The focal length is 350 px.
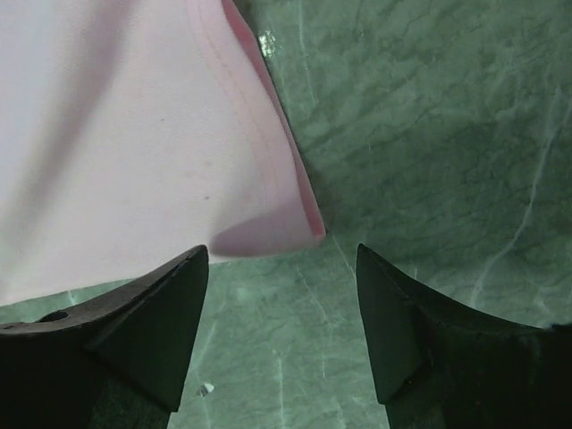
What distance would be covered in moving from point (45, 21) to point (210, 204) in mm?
98

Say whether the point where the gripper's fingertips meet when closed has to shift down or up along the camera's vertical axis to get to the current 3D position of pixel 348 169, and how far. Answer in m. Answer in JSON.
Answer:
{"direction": "up", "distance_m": 0.036}

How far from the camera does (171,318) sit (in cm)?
10.6

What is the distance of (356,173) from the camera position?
0.457ft

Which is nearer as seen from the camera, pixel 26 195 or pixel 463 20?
pixel 463 20

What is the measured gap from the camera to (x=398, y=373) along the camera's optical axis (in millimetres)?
89

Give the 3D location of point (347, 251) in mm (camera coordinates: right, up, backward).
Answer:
(24, -17, -155)

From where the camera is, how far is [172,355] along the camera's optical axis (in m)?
0.11

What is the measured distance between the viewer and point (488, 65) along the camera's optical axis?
115mm

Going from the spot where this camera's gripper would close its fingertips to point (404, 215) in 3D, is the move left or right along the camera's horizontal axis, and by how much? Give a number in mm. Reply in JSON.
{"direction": "right", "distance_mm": 50}

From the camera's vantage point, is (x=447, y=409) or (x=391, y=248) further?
(x=391, y=248)

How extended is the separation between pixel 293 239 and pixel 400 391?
83 millimetres

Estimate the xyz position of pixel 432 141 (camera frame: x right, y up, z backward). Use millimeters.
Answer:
(51, 26, -128)

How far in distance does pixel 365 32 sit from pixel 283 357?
15.9cm

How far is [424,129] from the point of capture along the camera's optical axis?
12.7 cm

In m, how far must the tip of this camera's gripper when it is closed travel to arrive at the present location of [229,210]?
0.03

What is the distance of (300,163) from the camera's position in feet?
0.47

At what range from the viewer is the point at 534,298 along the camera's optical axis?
145 millimetres

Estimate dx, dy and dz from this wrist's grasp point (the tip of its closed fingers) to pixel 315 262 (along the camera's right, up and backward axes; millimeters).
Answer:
(15, -4, -11)

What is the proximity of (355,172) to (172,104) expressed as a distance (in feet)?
0.26

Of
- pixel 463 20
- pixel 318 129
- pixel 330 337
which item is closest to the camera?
pixel 463 20

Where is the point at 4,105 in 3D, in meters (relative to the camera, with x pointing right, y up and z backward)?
(-0.133, 0.050, -0.161)

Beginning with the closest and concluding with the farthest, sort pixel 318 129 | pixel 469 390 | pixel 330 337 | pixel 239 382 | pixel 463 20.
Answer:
pixel 469 390, pixel 463 20, pixel 318 129, pixel 330 337, pixel 239 382

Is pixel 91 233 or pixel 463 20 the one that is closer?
pixel 463 20

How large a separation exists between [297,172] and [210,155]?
38 millimetres

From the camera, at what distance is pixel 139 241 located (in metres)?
0.18

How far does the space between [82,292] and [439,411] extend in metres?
0.20
